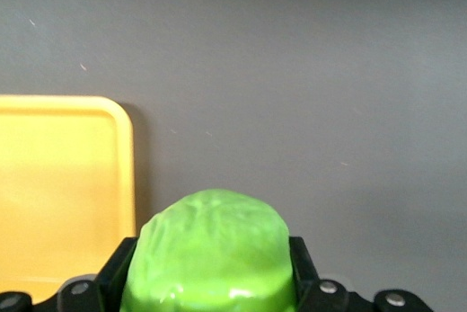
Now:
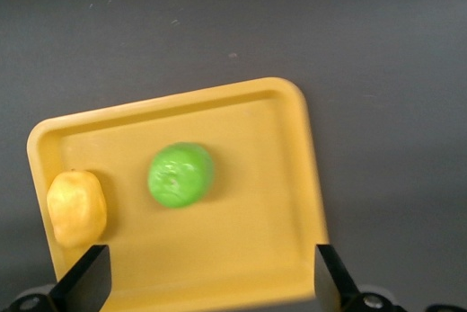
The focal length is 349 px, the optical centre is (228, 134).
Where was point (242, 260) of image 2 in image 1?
[68, 270]
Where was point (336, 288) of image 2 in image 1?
on the gripper
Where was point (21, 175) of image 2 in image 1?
out of view
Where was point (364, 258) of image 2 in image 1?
hidden
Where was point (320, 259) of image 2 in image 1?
on the gripper
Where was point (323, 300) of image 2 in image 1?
on the gripper
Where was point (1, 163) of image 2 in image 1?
out of view
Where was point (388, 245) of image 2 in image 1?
hidden
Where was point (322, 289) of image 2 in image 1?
on the gripper
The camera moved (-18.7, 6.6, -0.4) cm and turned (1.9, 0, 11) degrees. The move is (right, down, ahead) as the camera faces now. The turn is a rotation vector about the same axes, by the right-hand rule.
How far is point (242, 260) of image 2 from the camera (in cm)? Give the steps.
In image 1: (68, 270)
Lens distortion: small
Without the rotation = (68, 270) rotated by (-1.9, 0, -11) degrees = (96, 312)
Disparity in x = 96 - 242 = -146 px
Pixels from centre = 96 - 228 = -132 px
Depth = (focal length * move right - pixels from centre * move ahead) / disparity = (349 * (-18.7) - (-132) * (-0.4)) / (-146) = (-6526.3 - 52.8) / (-146) = -6579.1 / (-146) = 45.1 cm
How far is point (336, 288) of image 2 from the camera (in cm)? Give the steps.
In image 1: it moves with the camera, so can't triangulate
Estimated depth ≈ 11.6 cm
